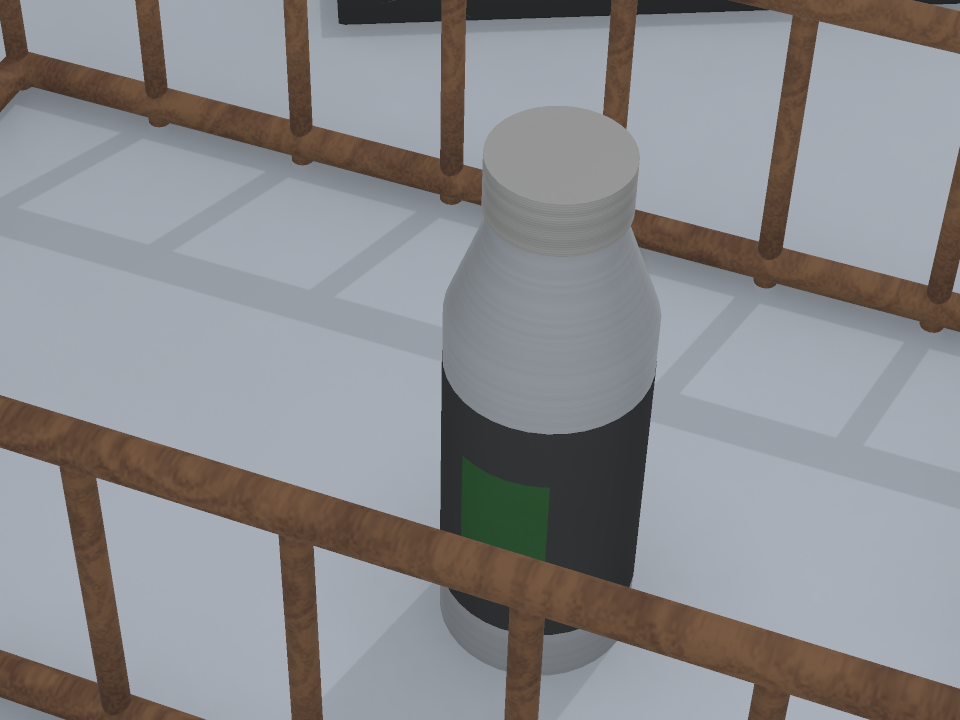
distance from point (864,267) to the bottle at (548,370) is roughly 0.195 m
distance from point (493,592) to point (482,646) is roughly 0.104 m
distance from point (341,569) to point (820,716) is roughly 0.117 m
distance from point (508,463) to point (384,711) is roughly 0.075 m
